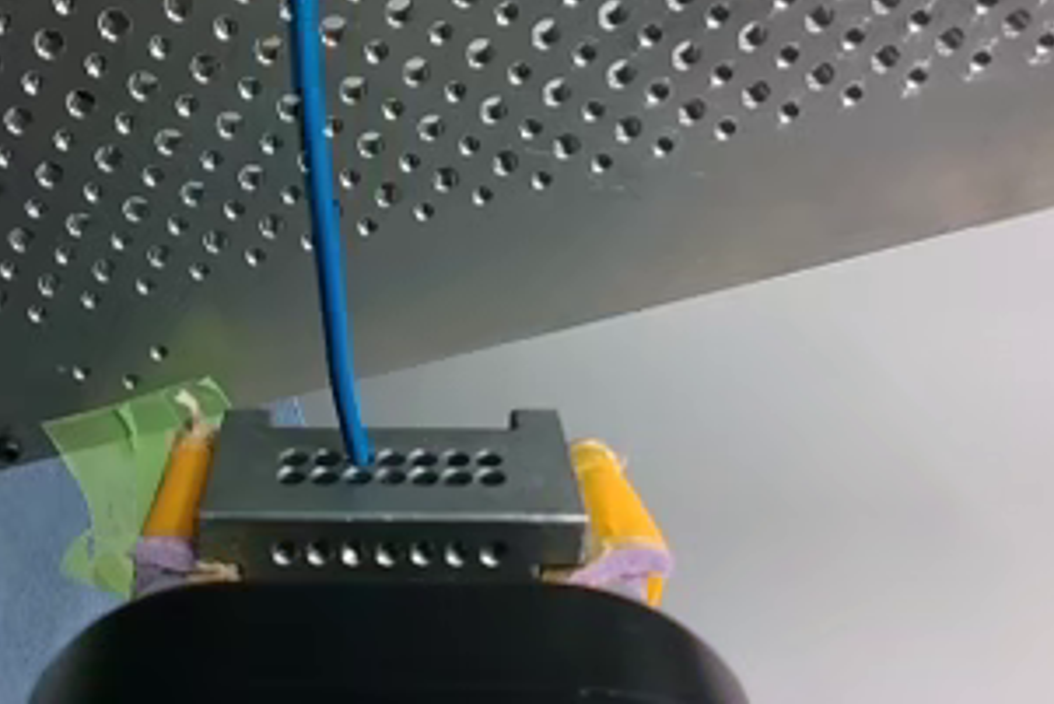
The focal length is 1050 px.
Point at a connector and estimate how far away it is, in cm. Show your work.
Pixel: (393, 530)
Endpoints: (200, 499), (579, 494)
Size in the image = √((579 - 200)² + (499 - 494)²) = 379 px
Actual size ≈ 4.0 cm
Distance = focal length × actual size / size in the image = 1050 × 4.0 / 379 = 11.1 cm
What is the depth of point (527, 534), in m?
0.110
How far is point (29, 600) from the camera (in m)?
0.561
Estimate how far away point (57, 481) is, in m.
0.545
